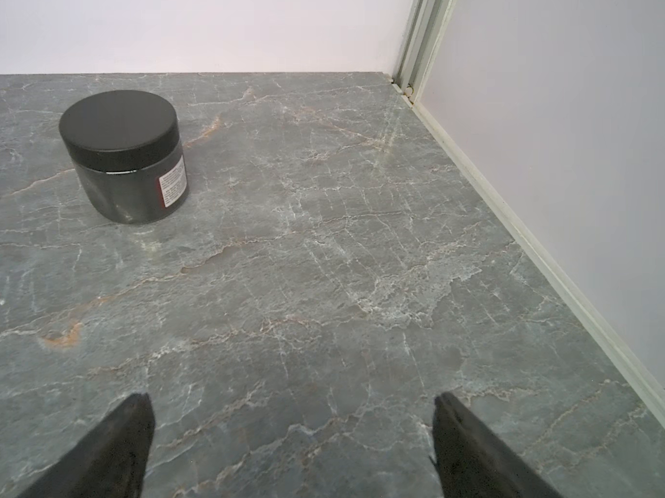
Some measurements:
Q: How much more must the gripper move forward for its fingers to be level with the black round jar near x=118, y=130?
A: 9 cm
B: 14 cm
C: 6 cm
D: 23 cm
A: B
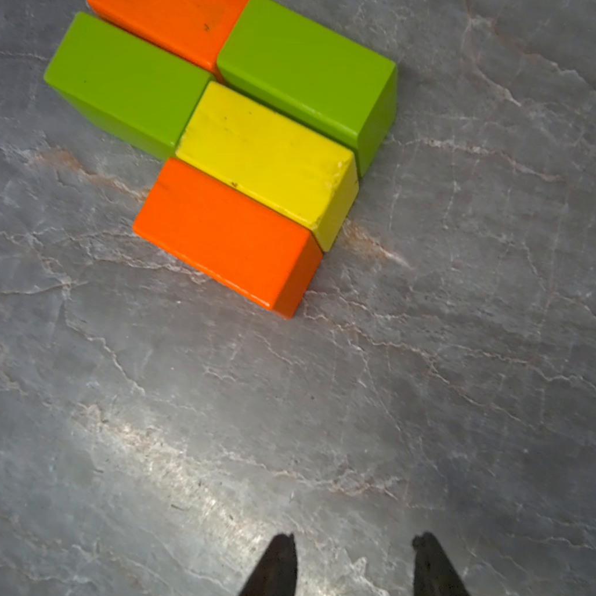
Q: How much more must the gripper move forward for its fingers to be level with the green rectangular wooden brick near x=135, y=90?
A: 7 cm
B: 5 cm
C: 11 cm
D: 4 cm
A: C
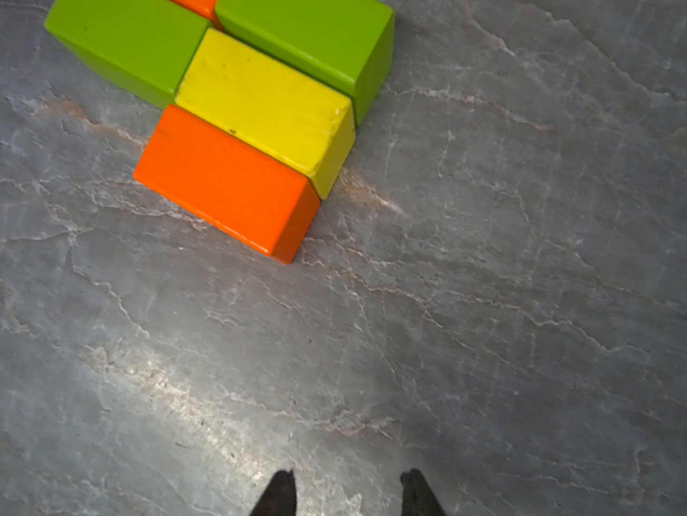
Q: How much more must the gripper move forward for its fingers to be level with the green rectangular wooden brick near x=132, y=34?
A: 10 cm
B: 15 cm
C: 22 cm
D: 34 cm
A: A
